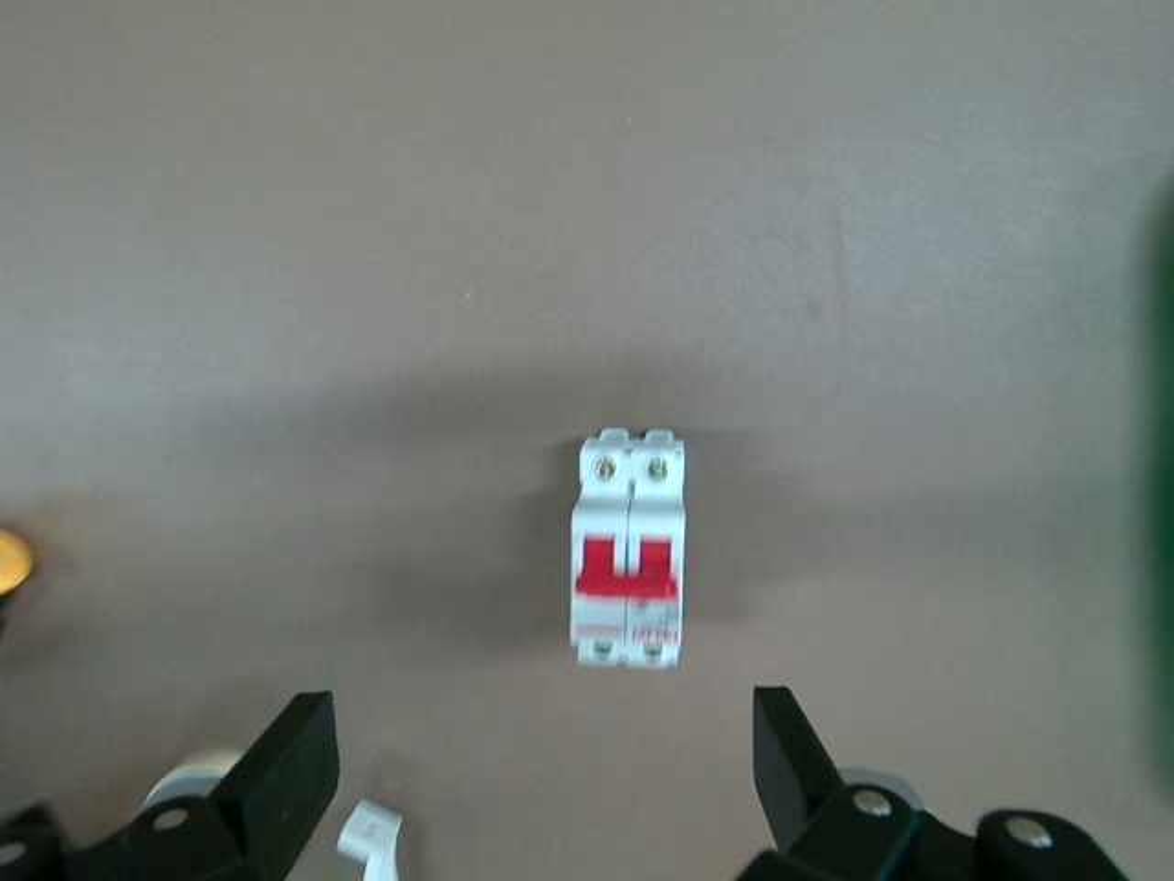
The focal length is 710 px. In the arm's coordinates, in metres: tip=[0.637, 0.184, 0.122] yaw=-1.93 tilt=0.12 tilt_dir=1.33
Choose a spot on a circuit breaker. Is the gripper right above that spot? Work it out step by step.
Circuit breaker: pixel (630, 571)
Going straight down, the gripper lands at: (579, 604)
Offset right in the image ≈ 0.016 m
Offset up in the image ≈ 0.011 m
Image right, in the arm's axes = (cos(yaw), sin(yaw)) = (cos(-1.93), sin(-1.93)) = (-0.352, -0.936)
Image up, in the arm's axes = (-sin(yaw), cos(yaw)) = (0.936, -0.352)
Move = offset right × image right + offset up × image up = 0.016 × (-0.352, -0.936) + 0.011 × (0.936, -0.352) = (0.005, -0.019) m
Target = tip + move = (0.637, 0.184) + (0.005, -0.019) = (0.642, 0.165) m
Distance to move = √(0.005² + (-0.019)²) = 0.01965 m
Lined up (within 0.02 m)? 0.01965 < 0.02, so yes
